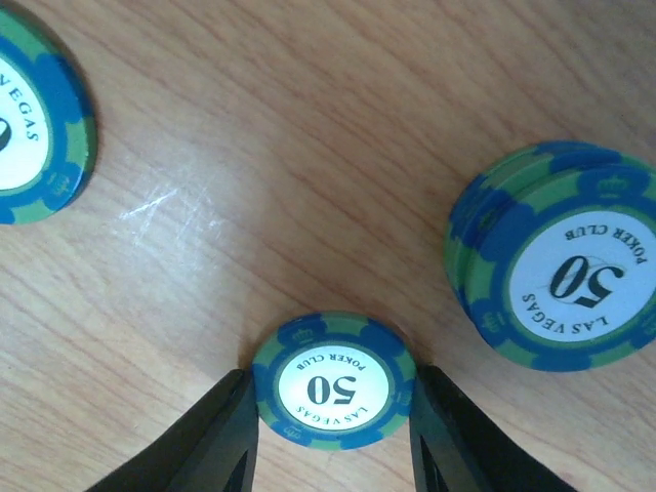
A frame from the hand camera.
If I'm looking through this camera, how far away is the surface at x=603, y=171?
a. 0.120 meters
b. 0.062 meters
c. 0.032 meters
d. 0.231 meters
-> b
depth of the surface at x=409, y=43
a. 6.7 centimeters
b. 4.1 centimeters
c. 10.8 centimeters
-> a
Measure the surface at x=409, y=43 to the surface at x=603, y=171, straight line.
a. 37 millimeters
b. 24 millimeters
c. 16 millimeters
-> a
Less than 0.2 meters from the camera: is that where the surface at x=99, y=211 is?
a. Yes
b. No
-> a
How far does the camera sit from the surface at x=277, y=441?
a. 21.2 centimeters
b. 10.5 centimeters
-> b
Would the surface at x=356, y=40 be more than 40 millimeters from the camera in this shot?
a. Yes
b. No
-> a
